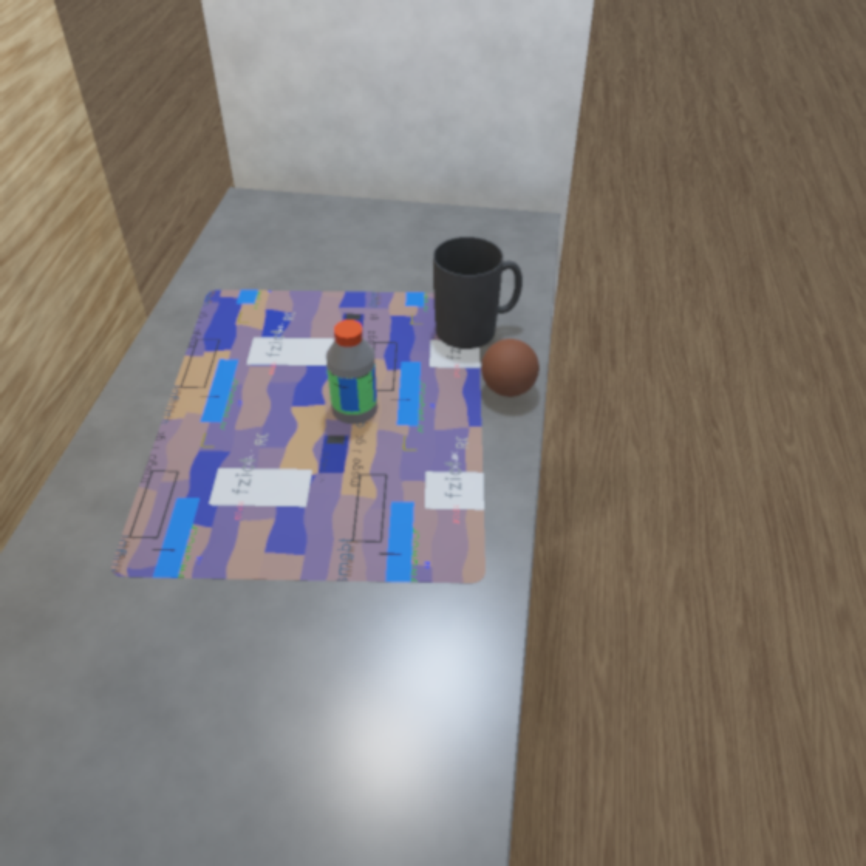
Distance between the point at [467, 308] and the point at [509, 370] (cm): 10.7
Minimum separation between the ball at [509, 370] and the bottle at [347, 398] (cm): 12.1
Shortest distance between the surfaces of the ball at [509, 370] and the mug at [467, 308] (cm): 4.8
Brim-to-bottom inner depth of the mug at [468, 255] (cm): 10.5
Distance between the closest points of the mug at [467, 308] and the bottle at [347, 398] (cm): 12.6
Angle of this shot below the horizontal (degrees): 45
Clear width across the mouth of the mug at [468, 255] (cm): 8.0
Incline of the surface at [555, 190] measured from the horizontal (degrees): 90
